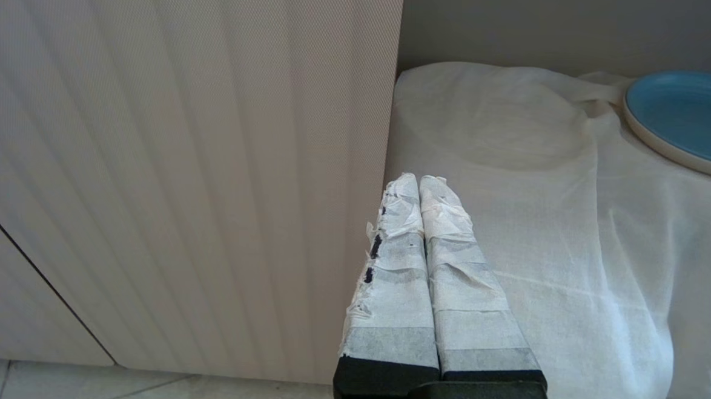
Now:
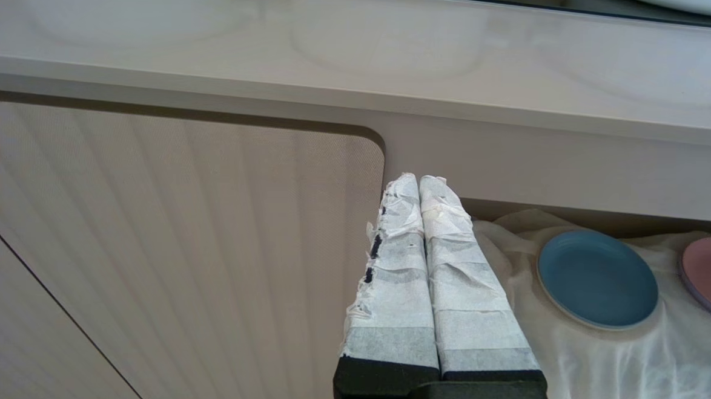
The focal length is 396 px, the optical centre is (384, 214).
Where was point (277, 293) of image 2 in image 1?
[235, 31]
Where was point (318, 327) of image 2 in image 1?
[310, 129]
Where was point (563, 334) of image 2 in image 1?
[677, 184]
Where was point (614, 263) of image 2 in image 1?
out of view
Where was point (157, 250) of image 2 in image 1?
out of view
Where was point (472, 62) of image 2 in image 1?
out of view
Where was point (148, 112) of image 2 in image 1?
out of view
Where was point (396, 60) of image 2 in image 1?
out of view
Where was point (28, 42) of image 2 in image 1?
out of view
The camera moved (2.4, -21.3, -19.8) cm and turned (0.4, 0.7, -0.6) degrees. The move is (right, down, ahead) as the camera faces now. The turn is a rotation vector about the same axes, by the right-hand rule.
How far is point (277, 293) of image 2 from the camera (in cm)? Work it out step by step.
In image 1: (235, 31)
Lens distortion: small
Corrected for the turn = (235, 31) rotated by (-0.4, -0.7, 0.6) degrees = (232, 32)
Parallax in y = 32 - 293 = -261 px
Pixels from centre = 32 - 214 = -182 px
Depth = (focal length * move down - pixels from centre * move ahead) / parallax = (396 * (-21.3) - (-182) * (-19.8)) / (-261) = (-8434.8 - 3603.6) / (-261) = -12038.4 / (-261) = 46.1 cm
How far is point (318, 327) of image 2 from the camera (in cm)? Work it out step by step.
In image 1: (310, 129)
Lens distortion: small
Corrected for the turn = (310, 129) rotated by (-0.4, -0.7, 0.6) degrees = (306, 131)
Parallax in y = 131 - 327 = -196 px
Pixels from centre = 131 - 214 = -83 px
Depth = (focal length * move down - pixels from centre * move ahead) / parallax = (396 * (-21.3) - (-83) * (-19.8)) / (-196) = (-8434.8 - 1643.4) / (-196) = -10078.2 / (-196) = 51.4 cm
